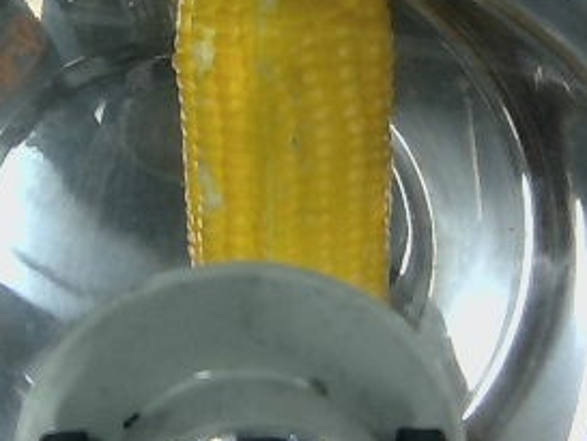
Depth of the spot at (502, 403) from the viewer?
29.8 centimeters
Depth of the spot at (46, 63) from the viewer?
25.6 centimeters
Depth of the spot at (181, 371) from the viewer?
14.7 centimeters
Depth of the spot at (411, 153) from the viewer?
28.7 centimeters
